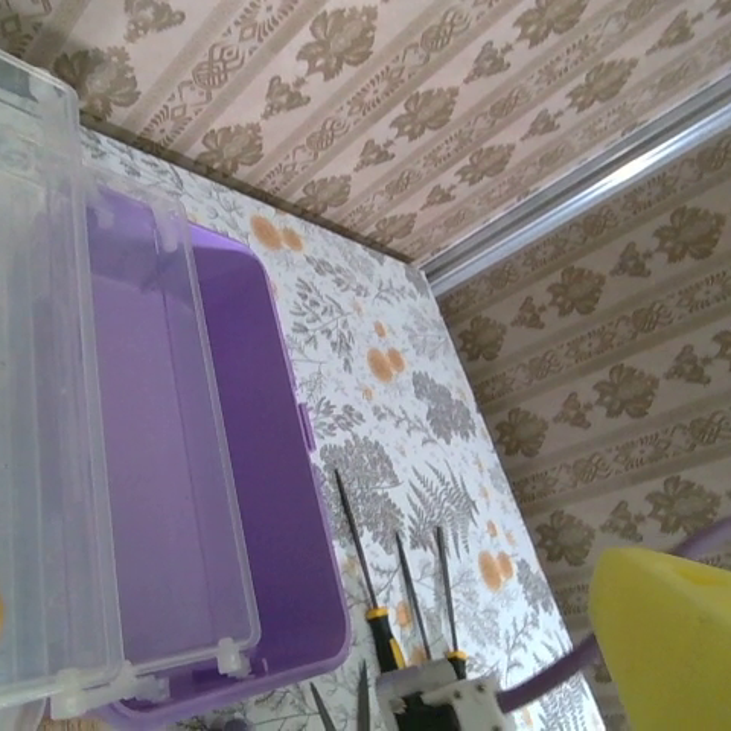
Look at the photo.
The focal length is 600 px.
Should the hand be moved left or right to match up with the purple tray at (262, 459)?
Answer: left
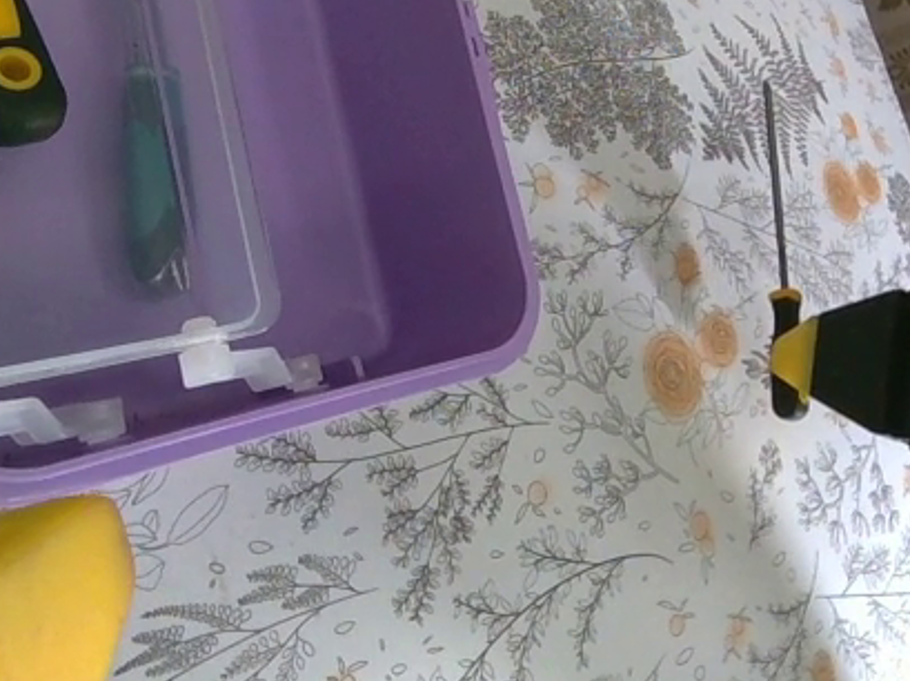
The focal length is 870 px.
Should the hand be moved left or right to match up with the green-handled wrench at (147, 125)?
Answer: left
